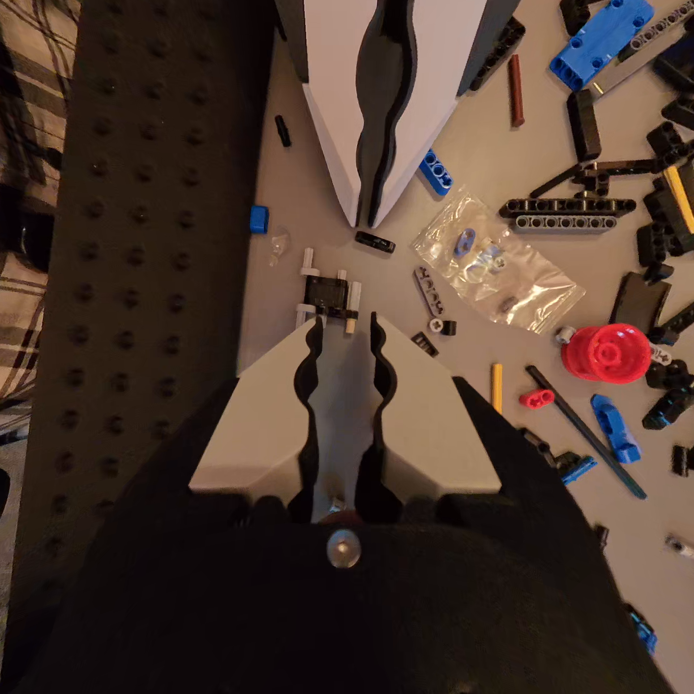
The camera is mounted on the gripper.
From the look of it, the spot at <506, 396> is 16.8 cm from the camera.
Taking the spot at <415, 48> as the reference, the spot at <686, 663> is farther away by 5.7 cm.
The distance from the camera to the spot at <365, 226> is 17.0 cm.
The image puts the spot at <635, 270> at a depth of 16.8 cm.
